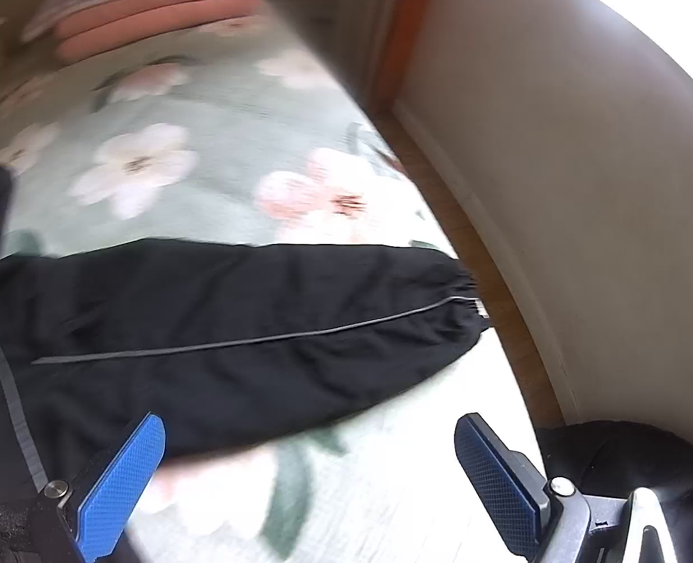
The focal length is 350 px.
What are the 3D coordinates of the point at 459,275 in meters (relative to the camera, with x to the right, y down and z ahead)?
(0.120, -0.008, 0.353)

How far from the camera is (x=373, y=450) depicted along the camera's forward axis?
283 mm

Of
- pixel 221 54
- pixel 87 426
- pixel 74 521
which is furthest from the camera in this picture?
pixel 221 54

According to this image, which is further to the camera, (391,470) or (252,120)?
(252,120)

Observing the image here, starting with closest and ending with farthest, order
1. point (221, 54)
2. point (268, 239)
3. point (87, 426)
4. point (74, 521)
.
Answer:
point (74, 521), point (87, 426), point (268, 239), point (221, 54)

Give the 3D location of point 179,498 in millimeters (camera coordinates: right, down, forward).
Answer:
(-140, 184, 226)

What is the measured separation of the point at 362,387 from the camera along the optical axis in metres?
0.295

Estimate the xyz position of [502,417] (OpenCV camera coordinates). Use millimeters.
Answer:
(170, 139, 320)

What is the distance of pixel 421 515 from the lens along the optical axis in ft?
0.862

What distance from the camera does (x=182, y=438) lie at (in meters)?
0.236

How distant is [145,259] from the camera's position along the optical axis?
11.57 inches

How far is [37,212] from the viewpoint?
322mm

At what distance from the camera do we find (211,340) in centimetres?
28.0

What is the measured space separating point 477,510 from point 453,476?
5.0cm

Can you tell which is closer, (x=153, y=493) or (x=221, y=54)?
(x=153, y=493)

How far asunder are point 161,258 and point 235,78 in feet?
1.267

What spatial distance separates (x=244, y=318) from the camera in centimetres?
29.5

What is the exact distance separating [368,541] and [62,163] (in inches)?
24.61

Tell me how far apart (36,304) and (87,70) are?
24.14 inches

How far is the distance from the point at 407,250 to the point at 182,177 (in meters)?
0.282

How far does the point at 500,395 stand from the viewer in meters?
0.331

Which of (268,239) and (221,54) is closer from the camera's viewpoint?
(268,239)

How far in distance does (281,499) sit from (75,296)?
274mm
